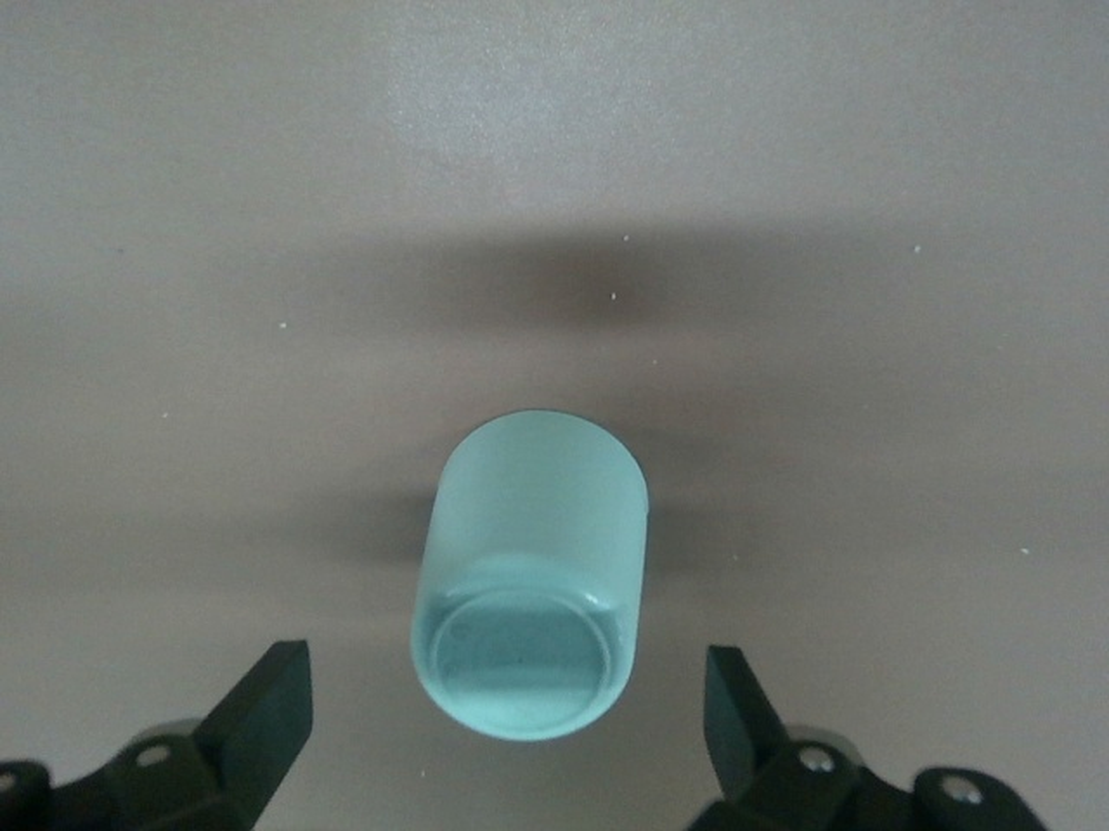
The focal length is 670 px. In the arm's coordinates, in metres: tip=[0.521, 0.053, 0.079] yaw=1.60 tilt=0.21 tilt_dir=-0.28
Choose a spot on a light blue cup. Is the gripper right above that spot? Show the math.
Light blue cup: at (525, 618)
Where the gripper would land: (514, 662)
Gap right in the image ≈ 0.003 m
Gap up in the image ≈ 0.013 m
Image right, in the arm's axes = (cos(yaw), sin(yaw)) = (cos(1.60), sin(1.60)) = (-0.029, 1.000)
Image up, in the arm's axes = (-sin(yaw), cos(yaw)) = (-1.000, -0.029)
Move = gap right * image right + gap up * image up = 0.003 * (-0.029, 1.000) + 0.013 * (-1.000, -0.029) = (-0.013, 0.003) m
Target = tip + move = (0.521, 0.053) + (-0.013, 0.003) = (0.508, 0.056) m
Distance to move = sqrt((-0.013)^2 + 0.003^2) = 0.013 m
Lined up (within 0.02 m)? 0.013 < 0.02, so yes
